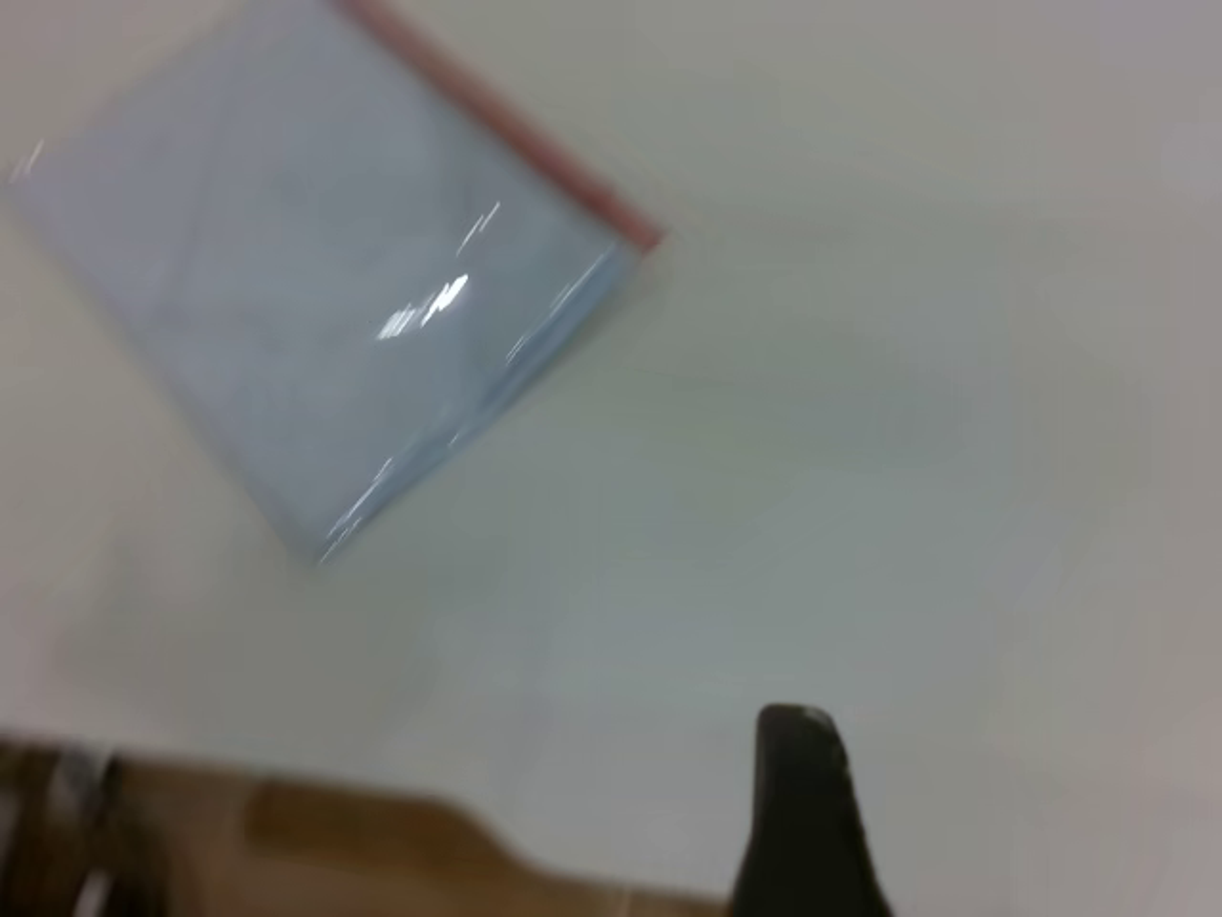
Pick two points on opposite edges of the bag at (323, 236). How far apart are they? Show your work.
True size ≈ 23.3 cm
Edges: (156, 373), (498, 94)
Apparent size = √((498 - 156)² + (373 - 94)²) = 441 px
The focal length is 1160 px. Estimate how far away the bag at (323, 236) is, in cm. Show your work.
Distance from the camera = focal length × true size / apparent size = 1160 × 23.3 / 441 = 61.3 cm
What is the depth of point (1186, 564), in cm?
49.6
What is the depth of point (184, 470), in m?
0.578
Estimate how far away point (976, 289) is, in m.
0.555
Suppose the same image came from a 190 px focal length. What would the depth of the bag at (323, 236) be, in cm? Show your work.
Distance from the camera = focal length × true size / apparent size = 190 × 23.3 / 441 = 10.0 cm
